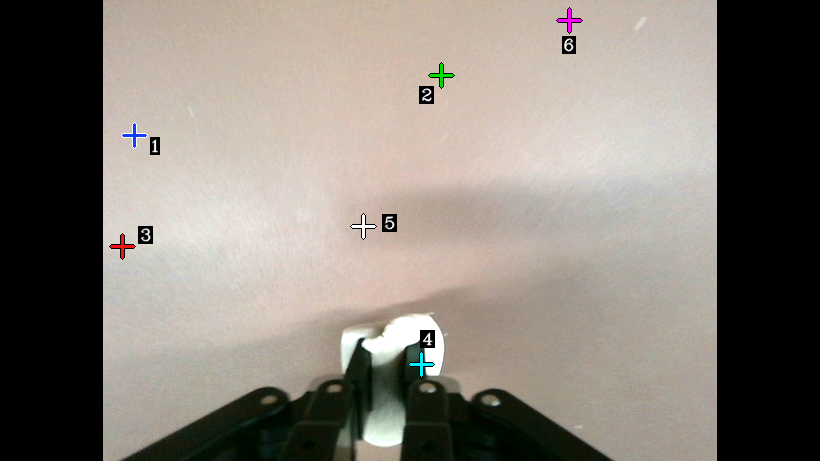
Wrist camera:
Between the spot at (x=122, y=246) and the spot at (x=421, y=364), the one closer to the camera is the spot at (x=421, y=364).
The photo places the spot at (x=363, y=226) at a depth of 20.3cm.
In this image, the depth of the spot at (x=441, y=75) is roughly 20.6cm.
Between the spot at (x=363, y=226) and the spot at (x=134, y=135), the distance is 12.8cm.
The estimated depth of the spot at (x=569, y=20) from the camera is 21.2cm.
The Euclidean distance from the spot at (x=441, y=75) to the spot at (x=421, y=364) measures 15.3cm.
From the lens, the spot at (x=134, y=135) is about 19.3cm away.
